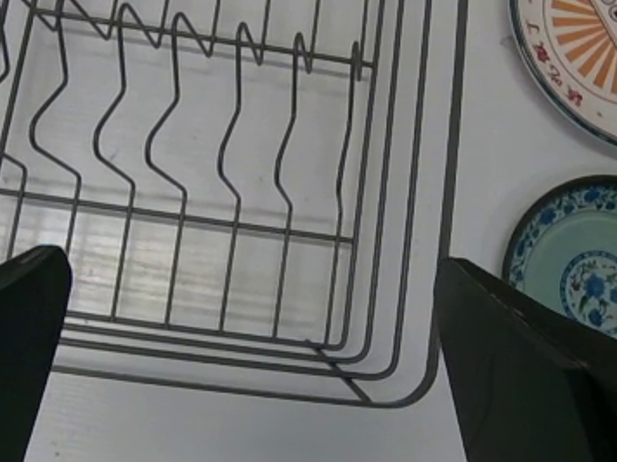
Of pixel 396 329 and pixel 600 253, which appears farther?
pixel 600 253

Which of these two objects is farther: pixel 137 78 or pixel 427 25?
pixel 427 25

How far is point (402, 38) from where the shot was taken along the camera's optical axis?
44.4 cm

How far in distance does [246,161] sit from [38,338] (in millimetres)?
288

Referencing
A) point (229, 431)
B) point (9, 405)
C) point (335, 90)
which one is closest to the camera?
point (9, 405)

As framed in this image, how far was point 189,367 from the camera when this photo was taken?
395mm

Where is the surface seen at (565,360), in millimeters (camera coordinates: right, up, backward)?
(32, -16, -89)

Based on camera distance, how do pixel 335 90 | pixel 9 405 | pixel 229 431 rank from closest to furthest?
pixel 9 405
pixel 229 431
pixel 335 90

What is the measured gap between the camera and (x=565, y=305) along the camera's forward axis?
43.8 cm

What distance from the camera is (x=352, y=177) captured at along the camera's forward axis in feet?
1.398

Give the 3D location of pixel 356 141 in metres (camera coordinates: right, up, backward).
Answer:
(0.030, 0.057, -0.430)

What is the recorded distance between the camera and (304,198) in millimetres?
419

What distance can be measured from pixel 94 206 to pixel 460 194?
22.6 cm

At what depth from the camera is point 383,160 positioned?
1.413 ft

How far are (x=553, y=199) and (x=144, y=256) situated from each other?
0.256 metres

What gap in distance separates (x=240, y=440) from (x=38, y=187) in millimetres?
187

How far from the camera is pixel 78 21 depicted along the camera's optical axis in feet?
1.331

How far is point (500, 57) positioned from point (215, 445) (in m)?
0.305

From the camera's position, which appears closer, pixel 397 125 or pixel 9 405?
pixel 9 405

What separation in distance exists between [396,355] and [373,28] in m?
0.209

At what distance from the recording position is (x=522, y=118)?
1.483 ft

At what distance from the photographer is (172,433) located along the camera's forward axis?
38.9 centimetres

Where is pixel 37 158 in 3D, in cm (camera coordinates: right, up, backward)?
(-16.0, 4.3, -39.2)
